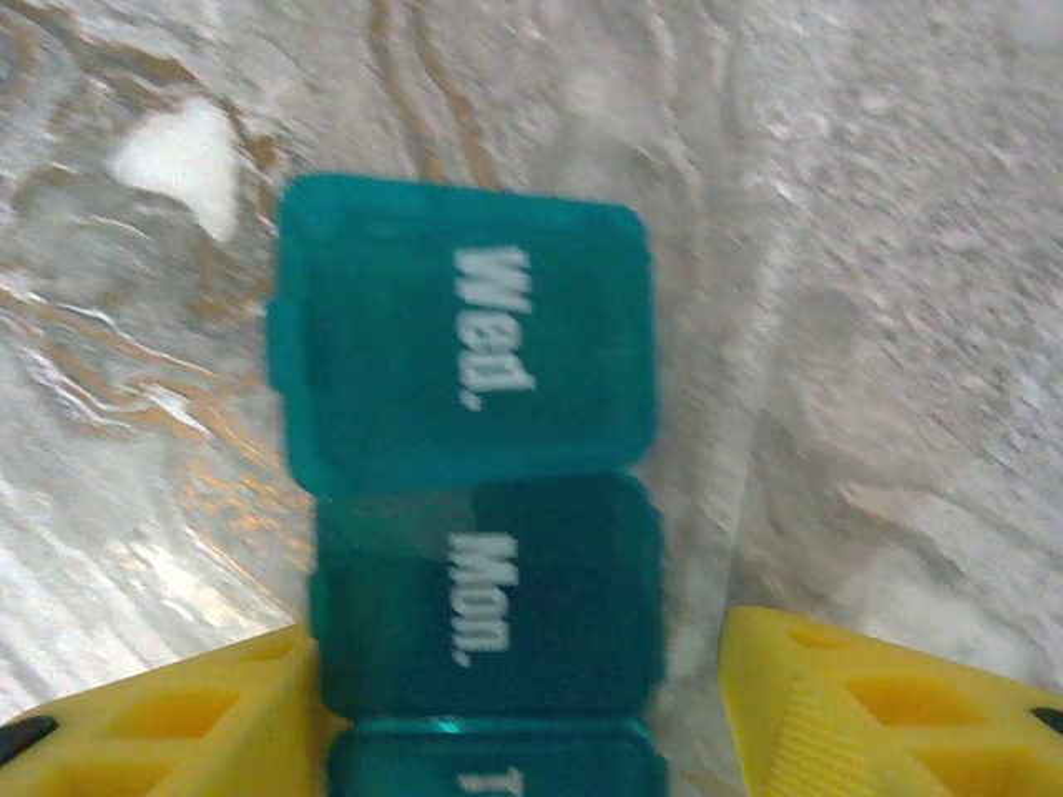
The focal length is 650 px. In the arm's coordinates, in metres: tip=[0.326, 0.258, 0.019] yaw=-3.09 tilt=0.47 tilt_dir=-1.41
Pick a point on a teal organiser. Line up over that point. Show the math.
Teal organiser: at (459, 332)
Where the gripper would land: (541, 644)
Error right in the image ≈ -0.007 m
Error up in the image ≈ 0.041 m
Image right, in the arm's axes = (cos(yaw), sin(yaw)) = (cos(-3.09), sin(-3.09)) = (-0.999, -0.052)
Image up, in the arm's axes = (-sin(yaw), cos(yaw)) = (0.052, -0.999)
Move = error right × image right + error up × image up = -0.007 × (-0.999, -0.052) + 0.041 × (0.052, -0.999) = (0.009, -0.041) m
Target = tip + move = (0.326, 0.258) + (0.009, -0.041) = (0.335, 0.217) m
Distance to move = √(0.009² + (-0.041)²) = 0.042 m
Lined up before the move (within 0.02 m)? 0.042 ≥ 0.02, so no
